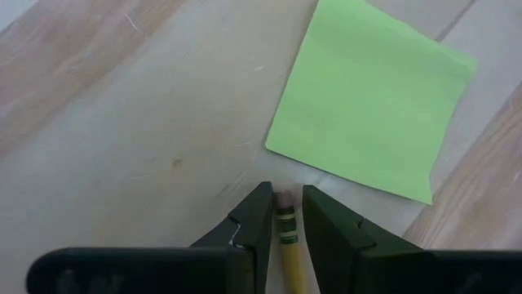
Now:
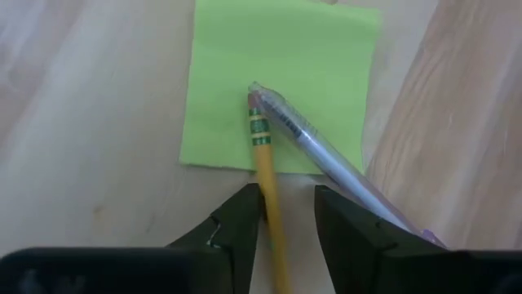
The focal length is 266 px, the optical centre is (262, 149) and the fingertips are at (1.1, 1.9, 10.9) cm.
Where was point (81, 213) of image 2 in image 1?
[162, 161]
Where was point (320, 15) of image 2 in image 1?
[427, 48]
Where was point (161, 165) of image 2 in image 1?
[247, 143]
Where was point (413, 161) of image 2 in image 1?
[472, 204]
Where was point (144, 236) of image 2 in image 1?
[213, 200]
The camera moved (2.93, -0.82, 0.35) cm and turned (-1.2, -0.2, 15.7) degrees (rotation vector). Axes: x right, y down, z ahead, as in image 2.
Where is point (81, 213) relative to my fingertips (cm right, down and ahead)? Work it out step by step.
Match in image 1: (162, 161)
Lens distortion: small
Corrected for the turn = (162, 161) rotated by (1.2, 0.2, -15.7) degrees = (169, 182)
Disparity in x = 169 - 81 = 88 px
Pixels from centre = 169 - 262 = -93 px
Depth = (focal length * move right - pixels from centre * move ahead) / disparity = (266 * 2.93 - (-93) * 0.35) / 88 = (779.38 - (-32.55)) / 88 = 811.93 / 88 = 9.2 cm
Right of the camera = (x - centre x) * depth / focal length = (81 - 262) * 9.2 / 266 = -6.3 cm
Down from the camera = (y - centre y) * depth / focal length = (213 - 149) * 9.2 / 266 = 2.2 cm
From the fingertips = (right, down, depth) - fingertips = (-6.3, 2.2, 9.2) - (1.1, 1.9, 10.9) = (-7.4, 0.3, -1.7) cm
Would the fingertips close on that exact spot? no
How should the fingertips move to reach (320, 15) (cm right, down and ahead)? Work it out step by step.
Match in image 1: (427, 48)
Lens distortion: small
Corrected for the turn = (427, 48) rotated by (1.2, 0.2, -15.7) degrees = (395, 0)
Disparity in x = 395 - 320 = 75 px
Pixels from centre = 395 - 262 = 133 px
Depth = (focal length * move right - pixels from centre * move ahead) / disparity = (266 * 2.93 - 133 * 0.35) / 75 = (779.38 - 46.55) / 75 = 732.83 / 75 = 9.8 cm
Right of the camera = (x - centre x) * depth / focal length = (320 - 262) * 9.8 / 266 = 2.1 cm
Down from the camera = (y - centre y) * depth / focal length = (15 - 149) * 9.8 / 266 = -4.9 cm
From the fingertips = (right, down, depth) - fingertips = (2.1, -4.9, 9.8) - (1.1, 1.9, 10.9) = (1.0, -6.8, -1.1) cm
Would the fingertips close on that exact spot? no
